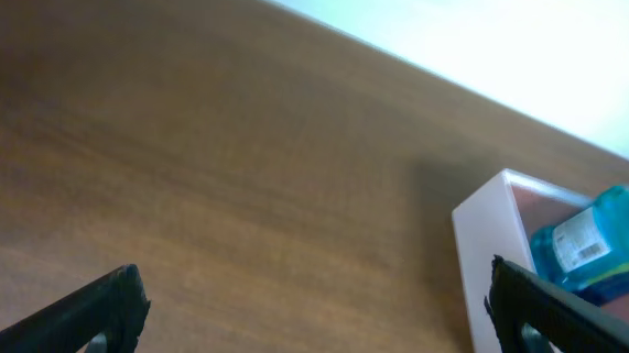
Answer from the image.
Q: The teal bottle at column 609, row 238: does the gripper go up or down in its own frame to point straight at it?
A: You'd move down.
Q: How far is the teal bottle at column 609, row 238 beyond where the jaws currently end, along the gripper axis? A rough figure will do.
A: 21 centimetres from the fingertips.
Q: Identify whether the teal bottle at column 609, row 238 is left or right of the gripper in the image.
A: I'd say right.
